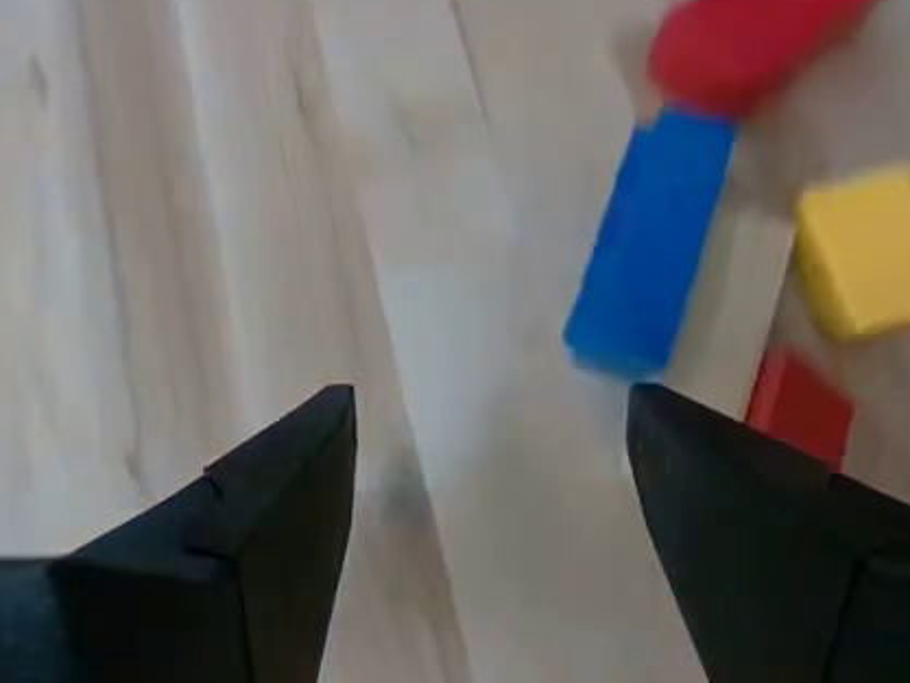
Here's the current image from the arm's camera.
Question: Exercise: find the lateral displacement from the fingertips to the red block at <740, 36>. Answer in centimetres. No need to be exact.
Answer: 7 cm to the right, roughly.

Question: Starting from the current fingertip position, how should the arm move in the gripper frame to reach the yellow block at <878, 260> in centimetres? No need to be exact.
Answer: 10 cm to the right, 0 cm up and 7 cm forward from the fingertips.

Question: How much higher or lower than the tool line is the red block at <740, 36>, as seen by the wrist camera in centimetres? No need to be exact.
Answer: Just 6 cm up.

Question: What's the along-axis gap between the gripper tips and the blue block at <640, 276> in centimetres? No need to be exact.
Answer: Roughly 6 cm.

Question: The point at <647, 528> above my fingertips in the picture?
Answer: No.

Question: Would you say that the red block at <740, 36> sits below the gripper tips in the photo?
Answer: No.

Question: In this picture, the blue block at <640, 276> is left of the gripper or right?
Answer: Should be right.

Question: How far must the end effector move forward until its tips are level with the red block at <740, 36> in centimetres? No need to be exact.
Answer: 10 cm ahead.

